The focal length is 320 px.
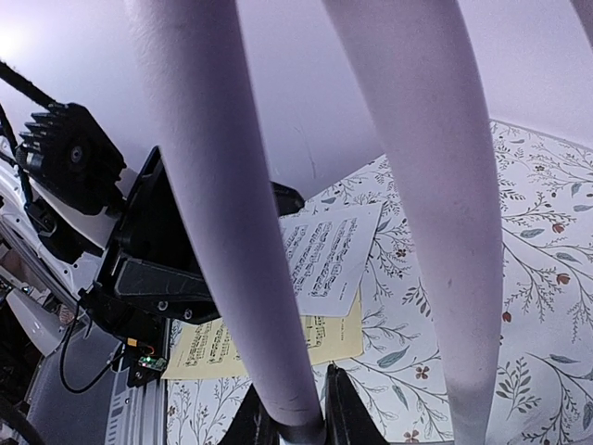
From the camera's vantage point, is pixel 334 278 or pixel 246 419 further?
pixel 334 278

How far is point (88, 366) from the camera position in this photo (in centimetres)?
50.9

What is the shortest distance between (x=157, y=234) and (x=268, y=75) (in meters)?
0.49

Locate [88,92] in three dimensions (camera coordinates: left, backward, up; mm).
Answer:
(410, -490, 251)

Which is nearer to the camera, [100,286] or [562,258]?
[100,286]

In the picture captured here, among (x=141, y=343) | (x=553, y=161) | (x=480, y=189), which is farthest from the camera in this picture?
(x=141, y=343)

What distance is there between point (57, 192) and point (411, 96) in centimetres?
14.2

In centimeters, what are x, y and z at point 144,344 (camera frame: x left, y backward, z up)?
(23.9, -42.6, -19.2)

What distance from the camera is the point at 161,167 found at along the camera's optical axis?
18.2 centimetres

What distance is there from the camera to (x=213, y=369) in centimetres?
37.2

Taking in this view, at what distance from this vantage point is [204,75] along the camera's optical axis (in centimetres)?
3.3

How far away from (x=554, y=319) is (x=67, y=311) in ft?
3.35

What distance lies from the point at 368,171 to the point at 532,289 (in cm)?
39.6

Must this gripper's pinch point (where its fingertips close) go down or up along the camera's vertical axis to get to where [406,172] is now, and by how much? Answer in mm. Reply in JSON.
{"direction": "up", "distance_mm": 59}

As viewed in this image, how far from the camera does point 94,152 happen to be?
0.13 meters

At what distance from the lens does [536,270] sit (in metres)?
0.26

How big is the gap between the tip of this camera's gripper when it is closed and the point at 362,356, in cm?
22.9

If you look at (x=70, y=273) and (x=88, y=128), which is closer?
(x=88, y=128)

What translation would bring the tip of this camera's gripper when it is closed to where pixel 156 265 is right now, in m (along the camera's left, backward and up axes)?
(0.075, -0.058, 0.029)

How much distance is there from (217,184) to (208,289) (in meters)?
0.12

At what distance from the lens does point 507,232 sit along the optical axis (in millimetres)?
317

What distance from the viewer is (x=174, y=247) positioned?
0.620ft

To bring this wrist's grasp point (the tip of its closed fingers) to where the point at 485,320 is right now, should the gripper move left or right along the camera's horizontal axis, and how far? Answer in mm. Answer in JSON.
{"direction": "right", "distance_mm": 40}

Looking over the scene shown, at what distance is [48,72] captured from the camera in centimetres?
44.6

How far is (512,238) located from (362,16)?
1.202 ft

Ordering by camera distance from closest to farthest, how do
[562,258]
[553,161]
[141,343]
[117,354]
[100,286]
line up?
[100,286], [562,258], [553,161], [141,343], [117,354]

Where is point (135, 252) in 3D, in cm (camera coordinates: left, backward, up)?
(9.2, -16.4, -1.8)
